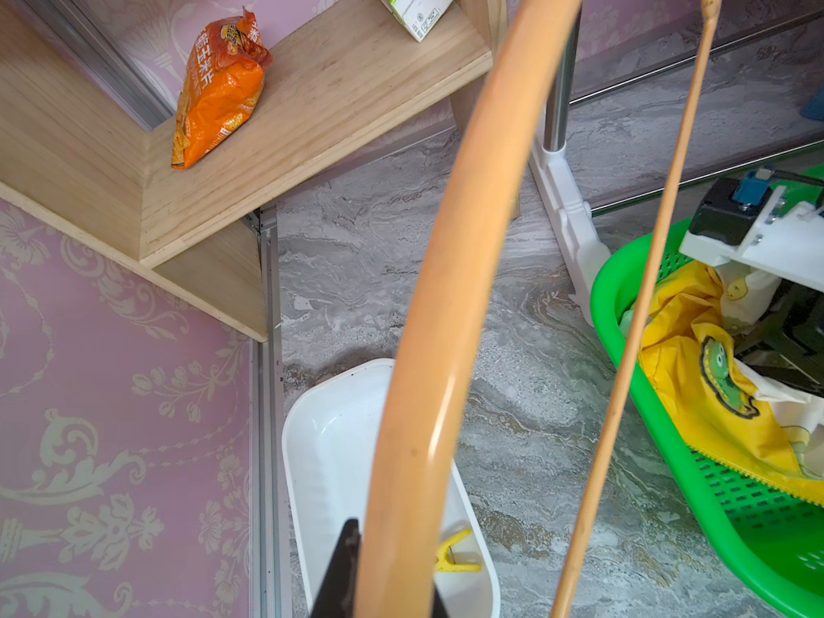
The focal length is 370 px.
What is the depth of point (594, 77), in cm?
51.8
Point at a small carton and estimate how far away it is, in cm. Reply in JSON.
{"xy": [412, 21], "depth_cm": 31.2}
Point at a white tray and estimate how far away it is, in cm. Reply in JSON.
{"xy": [335, 416], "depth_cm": 44.7}
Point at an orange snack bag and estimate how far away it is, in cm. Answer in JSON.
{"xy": [229, 60], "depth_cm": 33.5}
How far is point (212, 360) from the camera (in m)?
0.508
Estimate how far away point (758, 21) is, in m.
0.465
